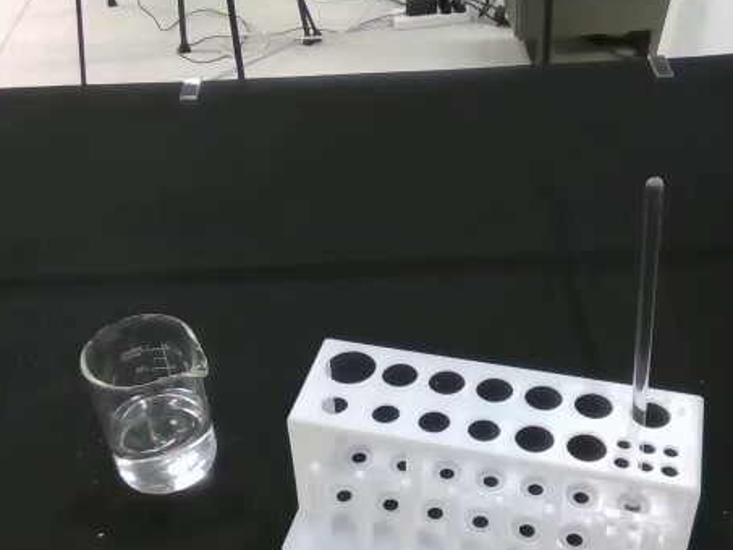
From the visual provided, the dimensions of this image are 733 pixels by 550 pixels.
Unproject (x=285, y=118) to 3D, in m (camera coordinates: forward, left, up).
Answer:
(1.001, 0.081, 0.157)

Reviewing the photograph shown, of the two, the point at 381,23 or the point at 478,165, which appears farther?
the point at 381,23

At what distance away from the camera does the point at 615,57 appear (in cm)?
280.5

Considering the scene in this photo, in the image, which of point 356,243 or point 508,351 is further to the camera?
point 356,243

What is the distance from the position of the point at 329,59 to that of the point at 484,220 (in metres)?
2.127

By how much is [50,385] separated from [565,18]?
2.205 meters

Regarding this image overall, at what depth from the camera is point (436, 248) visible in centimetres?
82.2

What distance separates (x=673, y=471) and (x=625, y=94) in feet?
1.901

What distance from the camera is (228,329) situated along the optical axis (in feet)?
2.483

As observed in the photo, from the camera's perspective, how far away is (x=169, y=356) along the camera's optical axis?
633mm

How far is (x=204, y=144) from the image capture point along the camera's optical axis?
0.969 metres

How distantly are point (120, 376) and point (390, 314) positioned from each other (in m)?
0.221

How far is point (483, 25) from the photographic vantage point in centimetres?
302.2

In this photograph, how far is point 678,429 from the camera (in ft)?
1.759

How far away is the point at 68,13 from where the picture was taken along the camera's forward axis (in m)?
3.108

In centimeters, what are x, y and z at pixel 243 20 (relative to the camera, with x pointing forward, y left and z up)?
(310.8, 37.8, 78.8)

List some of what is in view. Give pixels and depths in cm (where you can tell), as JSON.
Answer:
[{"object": "thin glass rod", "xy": [646, 295]}, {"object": "small glass beaker", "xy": [151, 426]}, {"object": "white test tube rack", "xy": [494, 479], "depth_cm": 53.9}]

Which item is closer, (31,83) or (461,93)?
(461,93)
